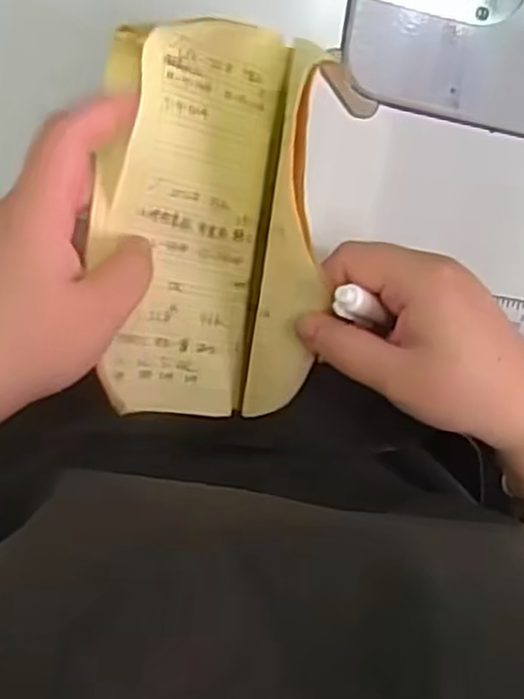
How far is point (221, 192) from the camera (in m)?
0.319
